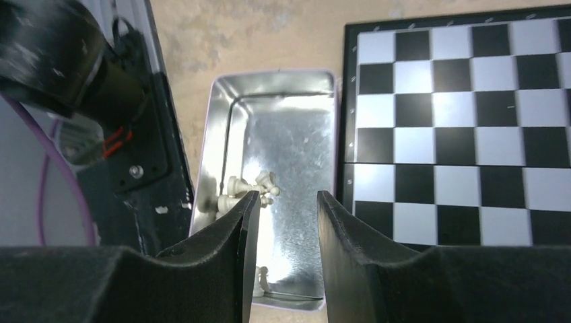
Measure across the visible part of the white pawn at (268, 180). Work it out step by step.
Physical span: about 2.3 cm
Edge pixels: (260, 174), (279, 188)
Span in pixels = sqrt((279 - 260)^2 + (188 - 174)^2) = 24 px
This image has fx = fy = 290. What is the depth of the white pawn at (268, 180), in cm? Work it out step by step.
Distance from the camera = focal length * physical span / span in pixels = 290 * 2.3 / 24 = 27.8 cm
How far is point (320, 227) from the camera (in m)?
0.128
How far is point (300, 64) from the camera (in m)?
0.305
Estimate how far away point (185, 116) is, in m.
0.325
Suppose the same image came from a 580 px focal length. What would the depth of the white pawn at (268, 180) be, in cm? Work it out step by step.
Distance from the camera = focal length * physical span / span in pixels = 580 * 2.3 / 24 = 55.6 cm
